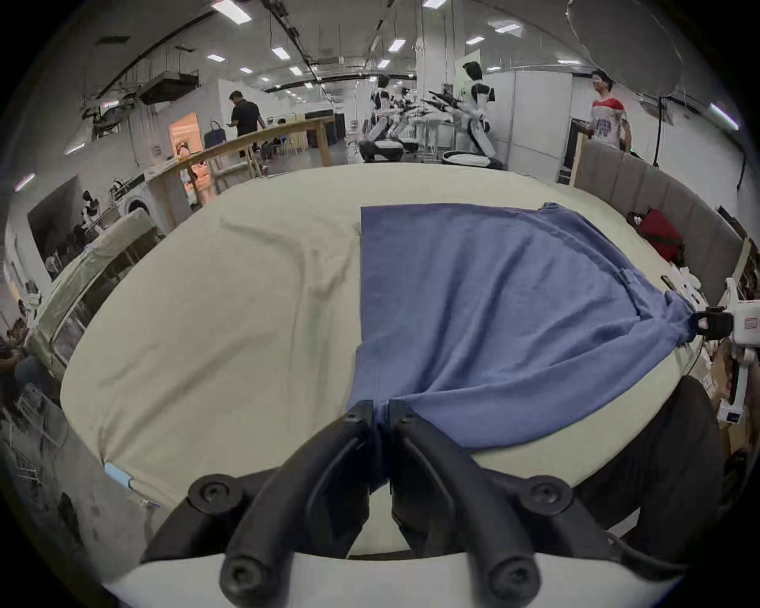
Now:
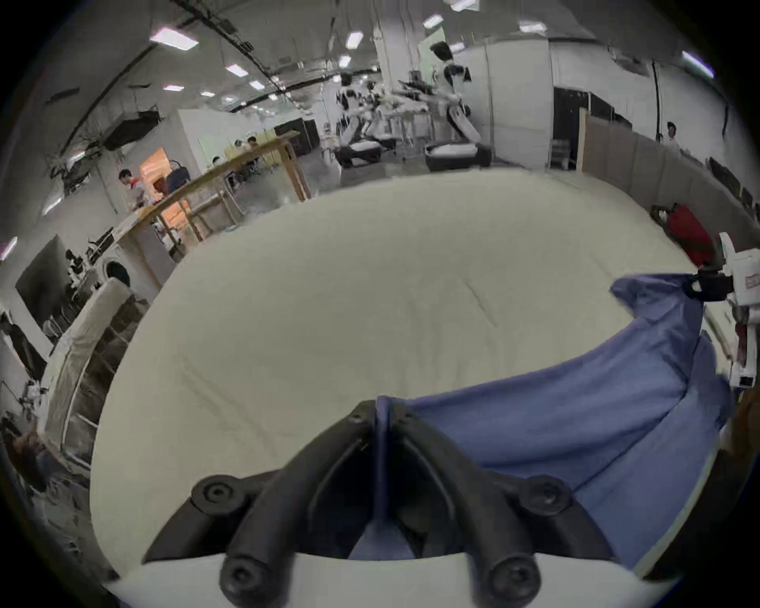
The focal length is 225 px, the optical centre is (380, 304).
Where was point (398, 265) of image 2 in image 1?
[403, 195]
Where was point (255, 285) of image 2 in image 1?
[298, 198]
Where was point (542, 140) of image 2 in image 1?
[553, 164]
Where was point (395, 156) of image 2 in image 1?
[414, 159]
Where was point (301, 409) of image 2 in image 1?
[330, 234]
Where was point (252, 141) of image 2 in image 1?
[282, 122]
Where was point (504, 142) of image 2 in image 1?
[517, 161]
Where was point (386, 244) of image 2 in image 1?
[396, 187]
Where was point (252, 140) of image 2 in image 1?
[282, 121]
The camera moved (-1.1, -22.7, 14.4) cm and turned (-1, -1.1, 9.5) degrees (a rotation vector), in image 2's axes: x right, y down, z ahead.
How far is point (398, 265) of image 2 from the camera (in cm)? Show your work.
Match in image 1: (403, 195)
Lens distortion: too large to triangulate
Depth ≈ 37.6 cm
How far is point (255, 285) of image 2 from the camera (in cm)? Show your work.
Match in image 1: (298, 198)
Lens distortion: too large to triangulate
Depth ≈ 41.5 cm
